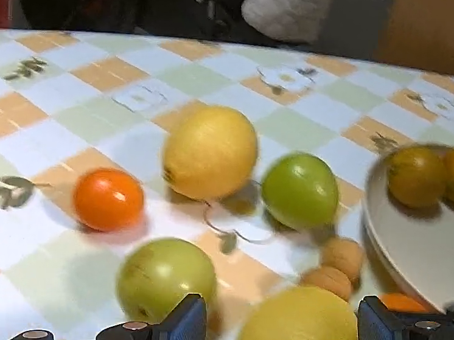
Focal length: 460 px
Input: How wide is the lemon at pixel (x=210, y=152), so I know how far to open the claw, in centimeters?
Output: 5.7cm
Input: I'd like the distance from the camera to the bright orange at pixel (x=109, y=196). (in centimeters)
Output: 23.4cm
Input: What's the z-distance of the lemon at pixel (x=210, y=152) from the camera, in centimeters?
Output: 25.6cm
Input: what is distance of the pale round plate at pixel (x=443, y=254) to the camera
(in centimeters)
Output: 29.3cm
